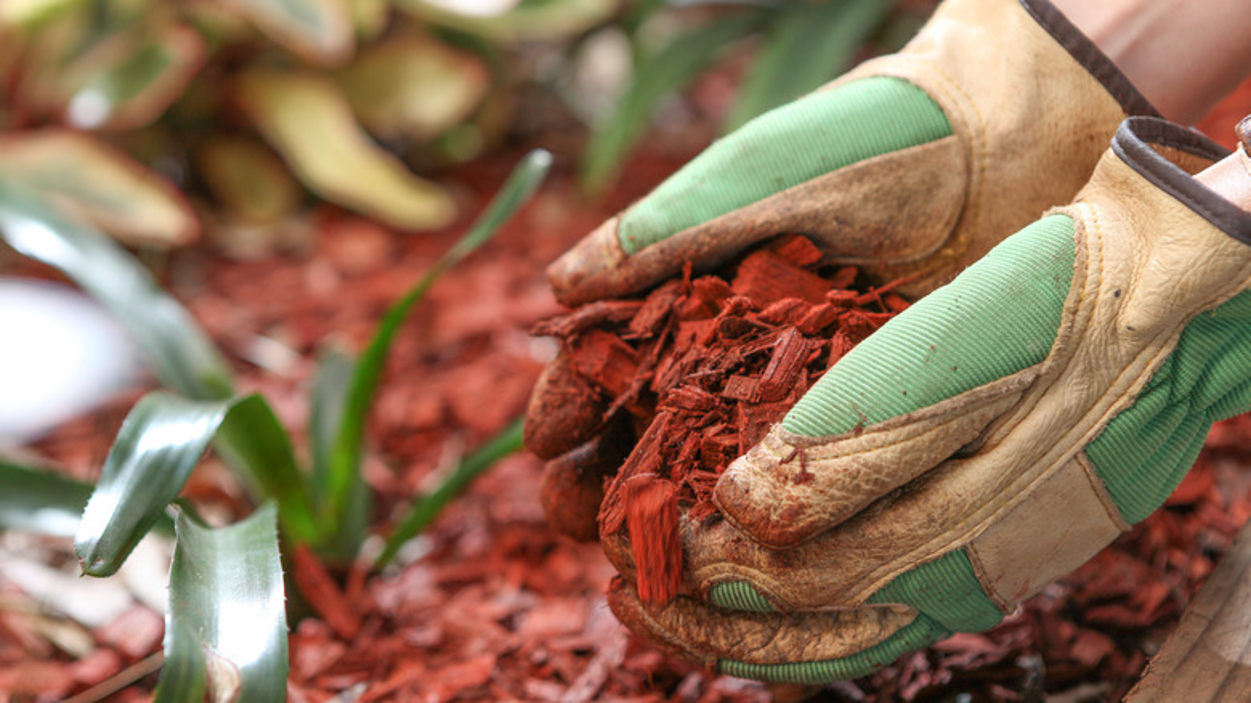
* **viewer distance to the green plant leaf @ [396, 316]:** 0.410 m
